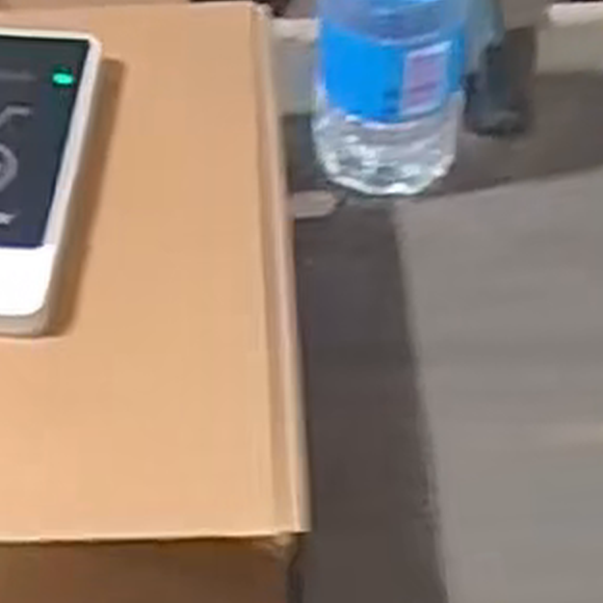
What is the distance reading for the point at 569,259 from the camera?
0.615 metres

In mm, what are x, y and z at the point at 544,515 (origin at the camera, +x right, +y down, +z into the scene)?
(93, 82, 543)

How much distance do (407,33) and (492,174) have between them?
0.121 metres

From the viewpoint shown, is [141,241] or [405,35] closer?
[405,35]

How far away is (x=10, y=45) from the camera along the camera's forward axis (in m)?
0.557

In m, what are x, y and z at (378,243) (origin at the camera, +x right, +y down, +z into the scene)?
(0.034, -0.026, 0.617)

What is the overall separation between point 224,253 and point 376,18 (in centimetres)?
13.6

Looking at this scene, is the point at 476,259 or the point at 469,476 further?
the point at 476,259

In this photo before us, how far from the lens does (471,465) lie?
550 mm

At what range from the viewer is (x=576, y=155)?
65.3cm

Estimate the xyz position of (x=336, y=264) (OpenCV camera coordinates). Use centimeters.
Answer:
(1.6, -1.7, 62.3)

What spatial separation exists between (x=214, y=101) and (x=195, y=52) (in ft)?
0.079

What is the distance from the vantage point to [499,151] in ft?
2.147

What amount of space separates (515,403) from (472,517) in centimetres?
5.8

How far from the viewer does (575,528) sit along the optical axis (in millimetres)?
541

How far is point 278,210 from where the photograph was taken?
2.043 feet

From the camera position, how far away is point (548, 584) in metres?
0.529

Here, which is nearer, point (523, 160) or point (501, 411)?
point (501, 411)

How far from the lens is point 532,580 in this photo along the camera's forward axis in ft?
1.738

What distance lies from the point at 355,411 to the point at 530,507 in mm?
83

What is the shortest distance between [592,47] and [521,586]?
30.4 centimetres
